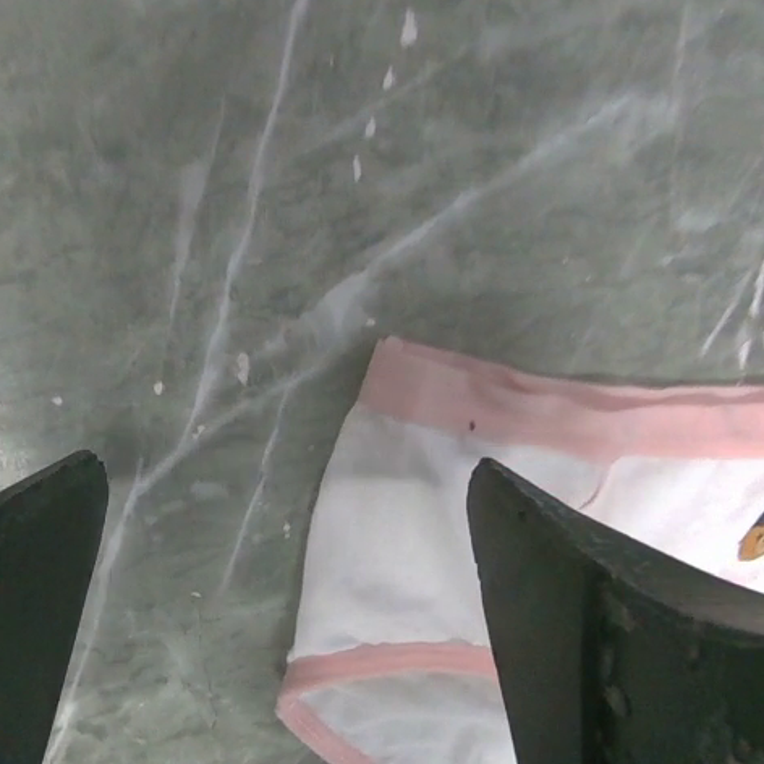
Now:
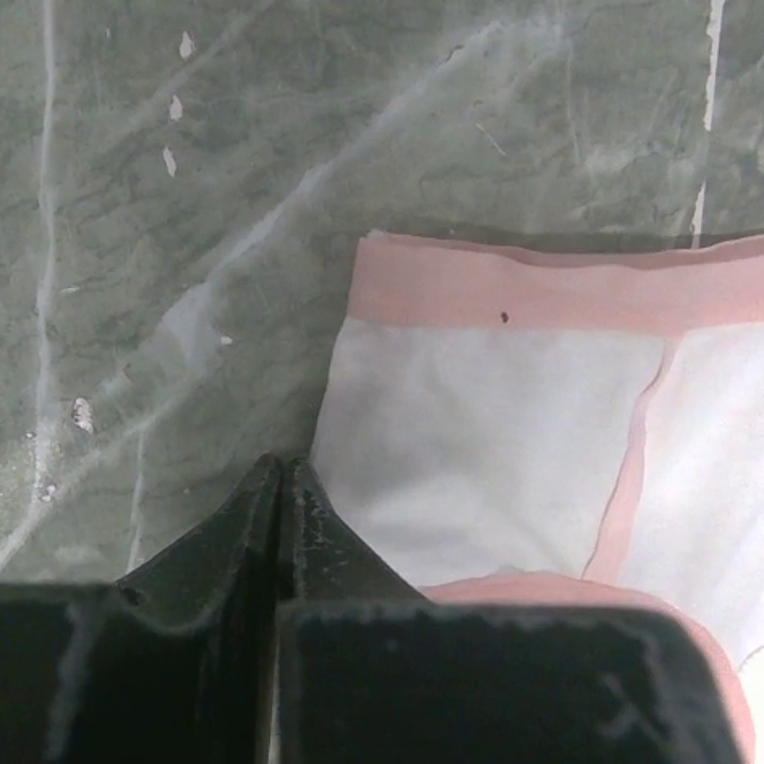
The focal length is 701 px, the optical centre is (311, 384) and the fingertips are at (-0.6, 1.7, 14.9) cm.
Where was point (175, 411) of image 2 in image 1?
[317, 376]
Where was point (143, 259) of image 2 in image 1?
[319, 245]
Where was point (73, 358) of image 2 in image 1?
[246, 318]
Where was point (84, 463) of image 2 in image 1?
[234, 410]
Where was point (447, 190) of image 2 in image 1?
[566, 225]
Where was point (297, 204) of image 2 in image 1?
[448, 219]
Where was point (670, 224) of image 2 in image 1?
[738, 281]
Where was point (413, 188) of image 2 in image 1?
[540, 220]
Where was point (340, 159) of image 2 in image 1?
[488, 188]
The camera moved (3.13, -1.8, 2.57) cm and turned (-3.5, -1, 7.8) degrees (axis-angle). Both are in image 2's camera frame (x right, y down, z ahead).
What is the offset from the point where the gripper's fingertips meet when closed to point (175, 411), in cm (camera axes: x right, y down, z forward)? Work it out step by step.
Same point in image 1: (317, 376)
Lens distortion: small
With the camera's turn undone = (317, 376) rotated by (3.5, 1, -7.8) degrees = (325, 332)
Disparity in x = 325 - 175 = 150 px
Pixels from centre = 325 - 311 = 14 px
Depth = (focal length · move right - pixels from centre · move ahead) / disparity = (701 · 3.13 - 14 · 2.57) / 150 = (2194.13 - 35.98) / 150 = 2158.15 / 150 = 14.4 cm
Right of the camera = (x - centre x) · depth / focal length = (175 - 311) · 14.4 / 701 = -2.8 cm
Down from the camera = (y - centre y) · depth / focal length = (411 - 384) · 14.4 / 701 = 0.6 cm
Offset = (right, down, depth) - fingertips = (-2.8, 0.6, 14.4) - (-0.6, 1.7, 14.9) = (-2.2, -1.1, -0.5) cm
Between the fingers? maybe
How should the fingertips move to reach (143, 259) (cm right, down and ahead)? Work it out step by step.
Same point in image 1: (319, 245)
Lens distortion: small
With the camera's turn undone = (319, 245) rotated by (3.5, 1, -7.8) degrees = (309, 199)
Disparity in x = 309 - 143 = 166 px
Pixels from centre = 309 - 311 = -2 px
Depth = (focal length · move right - pixels from centre · move ahead) / disparity = (701 · 3.13 - (-2) · 2.57) / 166 = (2194.13 - (-5.14)) / 166 = 2199.27 / 166 = 13.2 cm
Right of the camera = (x - centre x) · depth / focal length = (143 - 311) · 13.2 / 701 = -3.2 cm
Down from the camera = (y - centre y) · depth / focal length = (259 - 384) · 13.2 / 701 = -2.4 cm
Offset = (right, down, depth) - fingertips = (-3.2, -2.4, 13.2) - (-0.6, 1.7, 14.9) = (-2.6, -4.1, -1.7) cm
Between the fingers? no
